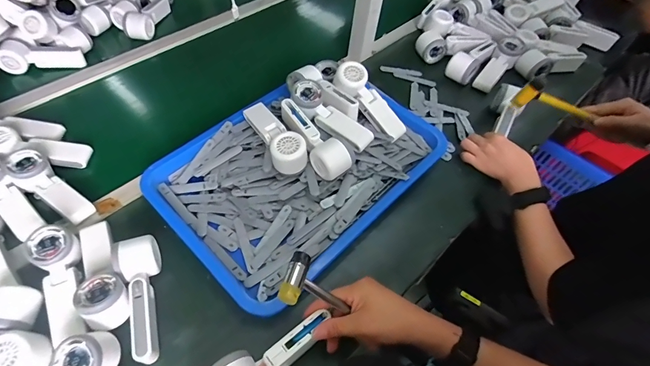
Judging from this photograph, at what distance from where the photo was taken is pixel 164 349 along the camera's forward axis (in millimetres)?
449

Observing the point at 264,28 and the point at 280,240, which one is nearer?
the point at 280,240

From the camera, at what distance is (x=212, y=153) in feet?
2.00

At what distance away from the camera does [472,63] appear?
816mm

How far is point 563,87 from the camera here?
35.67 inches

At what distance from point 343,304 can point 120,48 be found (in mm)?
902

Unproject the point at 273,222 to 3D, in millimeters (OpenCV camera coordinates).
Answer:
(-83, 64, 560)

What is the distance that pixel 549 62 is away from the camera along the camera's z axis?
2.720 feet

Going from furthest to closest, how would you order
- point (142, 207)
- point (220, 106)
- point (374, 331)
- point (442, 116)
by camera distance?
point (220, 106) > point (442, 116) > point (142, 207) > point (374, 331)

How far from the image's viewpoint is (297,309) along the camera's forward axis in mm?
488

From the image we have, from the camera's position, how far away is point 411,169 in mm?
646

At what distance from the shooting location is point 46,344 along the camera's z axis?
16.28 inches

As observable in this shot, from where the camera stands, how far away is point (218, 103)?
99.1cm

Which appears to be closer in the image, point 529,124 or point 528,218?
point 528,218

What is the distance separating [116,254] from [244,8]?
800 mm

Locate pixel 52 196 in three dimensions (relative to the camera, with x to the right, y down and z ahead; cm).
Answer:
(-43.7, 2.2, 53.1)

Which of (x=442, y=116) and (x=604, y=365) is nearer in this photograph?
(x=604, y=365)

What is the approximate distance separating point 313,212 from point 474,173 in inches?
12.16

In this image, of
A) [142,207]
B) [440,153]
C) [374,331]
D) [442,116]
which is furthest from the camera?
[442,116]

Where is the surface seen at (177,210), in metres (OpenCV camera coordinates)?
(-0.241, 0.044, 0.557)

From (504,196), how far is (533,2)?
73.8 cm

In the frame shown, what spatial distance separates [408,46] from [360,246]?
582 mm

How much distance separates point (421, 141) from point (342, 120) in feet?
0.54
